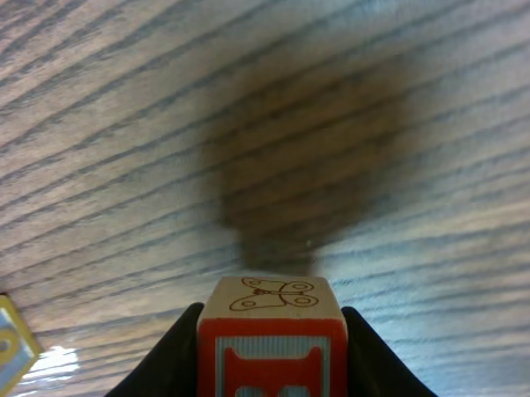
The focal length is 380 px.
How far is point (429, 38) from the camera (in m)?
0.094
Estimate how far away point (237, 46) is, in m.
0.100
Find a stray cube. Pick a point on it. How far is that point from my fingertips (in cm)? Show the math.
Where the fingertips would meet: at (282, 325), depth ≈ 9.5 cm
Stray cube: at (272, 338), depth ≈ 7.3 cm
Ahead = object depth − fingertip depth = 7.3 − 9.5 = -2.2 cm
Right of the fingertips ≈ -0.2 cm
Down from the fingertips ≈ -0.5 cm
Total distance = √(ahead² + right² + down²) = √((-2.2)² + (-0.2)² + (-0.5)²) = 2.3 cm
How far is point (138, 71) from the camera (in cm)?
10.5
